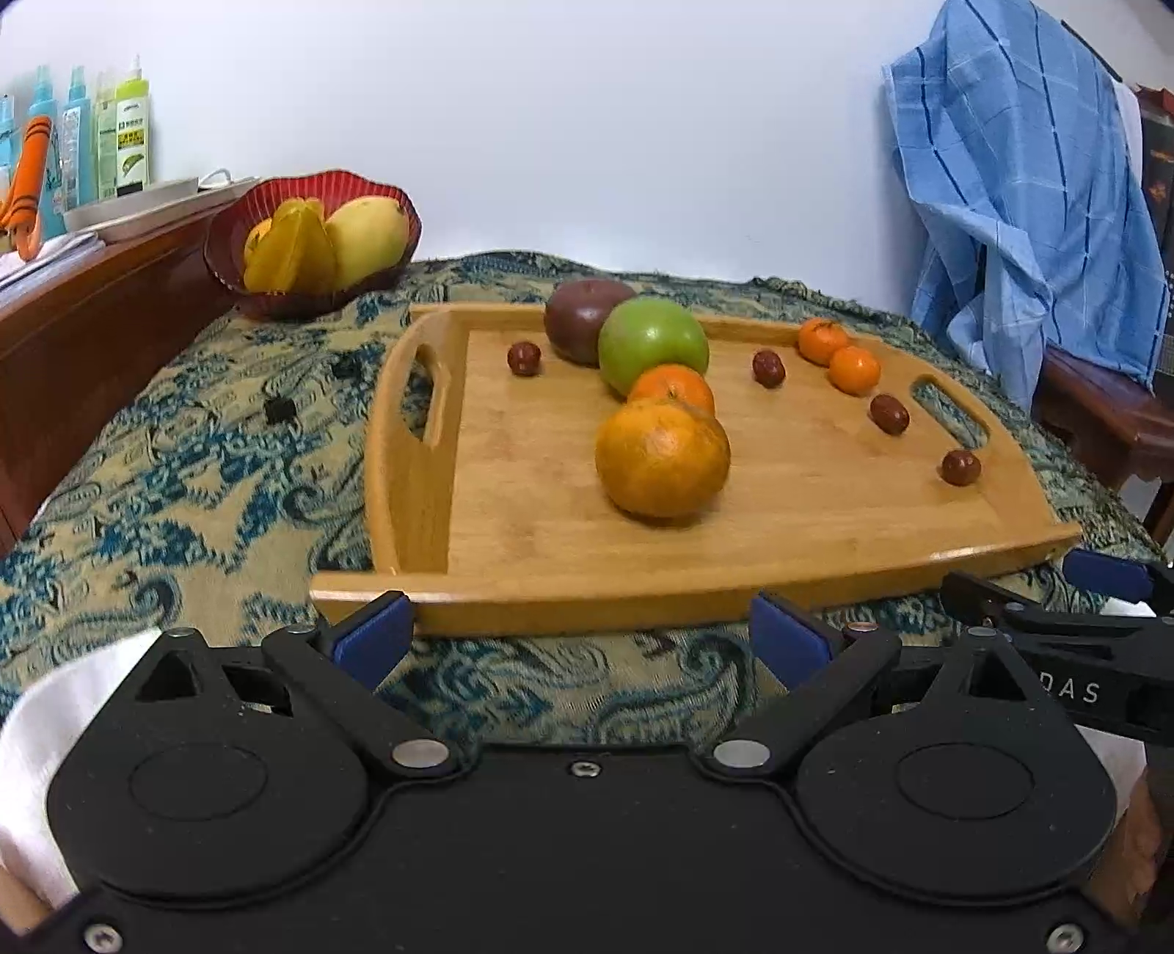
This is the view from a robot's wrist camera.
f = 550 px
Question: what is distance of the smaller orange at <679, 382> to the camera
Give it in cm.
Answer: About 24.7 centimeters

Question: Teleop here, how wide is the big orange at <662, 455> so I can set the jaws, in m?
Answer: About 0.051 meters

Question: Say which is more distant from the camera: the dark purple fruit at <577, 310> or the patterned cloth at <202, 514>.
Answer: The dark purple fruit

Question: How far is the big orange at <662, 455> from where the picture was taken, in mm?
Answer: About 193 millimeters

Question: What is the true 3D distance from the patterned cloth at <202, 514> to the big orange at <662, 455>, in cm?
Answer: About 20.8 centimeters

